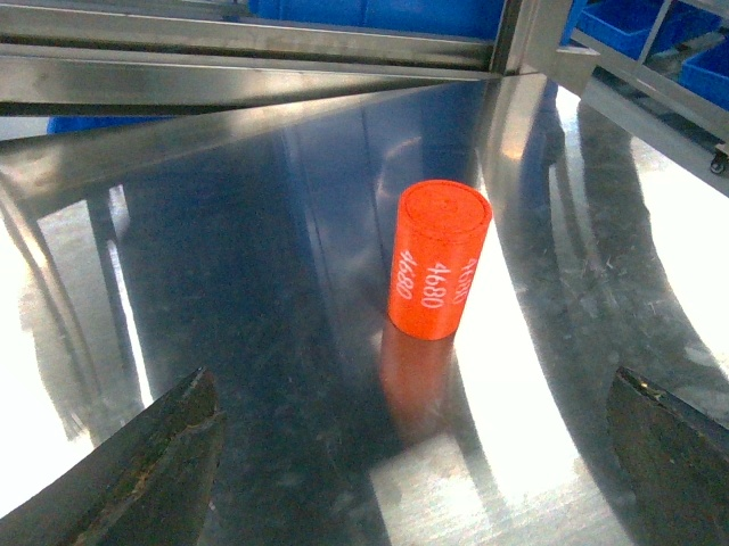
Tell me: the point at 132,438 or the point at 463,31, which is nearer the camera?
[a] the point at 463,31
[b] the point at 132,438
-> b
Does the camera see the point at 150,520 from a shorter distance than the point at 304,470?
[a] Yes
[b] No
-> a
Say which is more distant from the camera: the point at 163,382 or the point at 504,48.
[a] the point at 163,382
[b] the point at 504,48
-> b
